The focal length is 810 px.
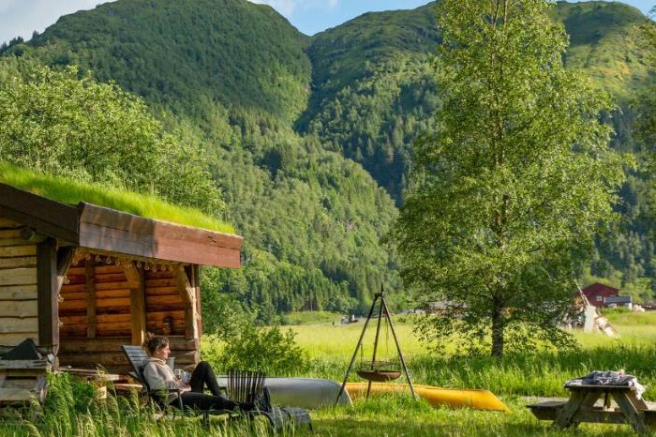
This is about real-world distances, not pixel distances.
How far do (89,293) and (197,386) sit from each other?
647 cm

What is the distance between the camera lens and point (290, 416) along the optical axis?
32.9ft

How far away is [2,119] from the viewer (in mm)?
32524

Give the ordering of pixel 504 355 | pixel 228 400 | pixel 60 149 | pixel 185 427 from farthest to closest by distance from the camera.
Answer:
1. pixel 60 149
2. pixel 504 355
3. pixel 228 400
4. pixel 185 427

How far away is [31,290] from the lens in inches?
444

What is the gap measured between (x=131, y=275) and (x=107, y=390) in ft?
12.7

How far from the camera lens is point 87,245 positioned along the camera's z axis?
10.6 meters

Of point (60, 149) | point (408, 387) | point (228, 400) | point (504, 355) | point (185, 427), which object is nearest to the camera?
point (185, 427)

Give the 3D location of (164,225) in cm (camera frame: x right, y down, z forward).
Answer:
(-258, 11, 1257)

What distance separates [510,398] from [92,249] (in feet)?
29.3

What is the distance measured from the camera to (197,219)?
47.9ft

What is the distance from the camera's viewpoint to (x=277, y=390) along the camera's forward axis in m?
14.5

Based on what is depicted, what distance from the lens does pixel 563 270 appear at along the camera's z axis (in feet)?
70.6

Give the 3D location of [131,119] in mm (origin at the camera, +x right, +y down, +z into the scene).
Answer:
(-8155, -4115, 33067)

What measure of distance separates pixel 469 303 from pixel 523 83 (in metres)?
5.84

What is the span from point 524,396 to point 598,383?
6.94 m

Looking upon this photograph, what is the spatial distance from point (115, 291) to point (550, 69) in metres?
13.4

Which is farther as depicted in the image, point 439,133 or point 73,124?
point 73,124

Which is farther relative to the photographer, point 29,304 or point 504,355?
point 504,355

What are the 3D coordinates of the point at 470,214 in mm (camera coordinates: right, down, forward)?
(3666, -91, 21767)

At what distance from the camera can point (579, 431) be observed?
1098 cm

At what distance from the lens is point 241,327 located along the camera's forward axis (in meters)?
23.9

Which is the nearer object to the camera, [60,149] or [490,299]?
[490,299]
